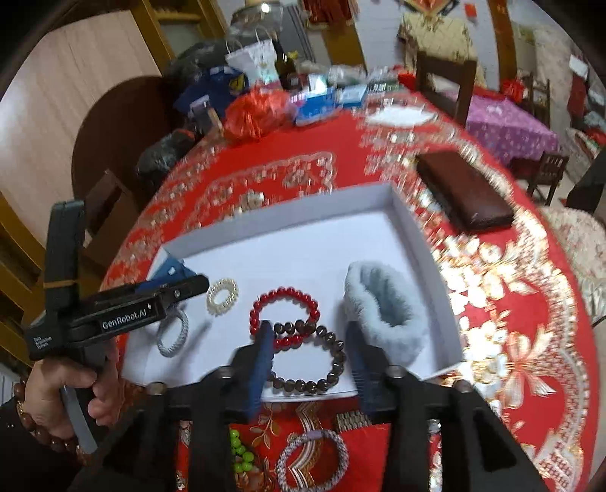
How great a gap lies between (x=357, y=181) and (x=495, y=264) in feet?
0.72

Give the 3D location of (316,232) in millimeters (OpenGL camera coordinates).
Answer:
(14, 42, -273)

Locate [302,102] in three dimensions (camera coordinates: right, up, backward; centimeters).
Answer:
(-0.6, 42.7, -49.3)

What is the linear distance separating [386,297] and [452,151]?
11.72 inches

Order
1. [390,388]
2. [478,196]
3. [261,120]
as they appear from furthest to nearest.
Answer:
1. [261,120]
2. [478,196]
3. [390,388]

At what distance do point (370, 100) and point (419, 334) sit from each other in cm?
72.2

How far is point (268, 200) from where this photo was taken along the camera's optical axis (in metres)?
0.35

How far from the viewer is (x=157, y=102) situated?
914 mm

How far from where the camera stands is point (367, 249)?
238 millimetres

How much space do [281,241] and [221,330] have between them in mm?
126

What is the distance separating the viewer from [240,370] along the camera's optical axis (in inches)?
3.28

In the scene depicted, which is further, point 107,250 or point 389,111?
point 107,250

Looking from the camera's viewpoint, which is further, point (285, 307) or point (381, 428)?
point (285, 307)

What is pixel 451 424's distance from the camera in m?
0.06

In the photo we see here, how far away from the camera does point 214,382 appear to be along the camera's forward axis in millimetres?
73

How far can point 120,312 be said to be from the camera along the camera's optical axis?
4.48 inches

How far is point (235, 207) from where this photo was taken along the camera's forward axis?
1.211 feet

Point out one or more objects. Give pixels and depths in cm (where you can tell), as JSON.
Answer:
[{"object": "dark brown case", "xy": [466, 192], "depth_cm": 22.4}, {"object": "brown bead bracelet", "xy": [325, 359]}, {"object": "silver-white braided bracelet", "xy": [314, 461]}]
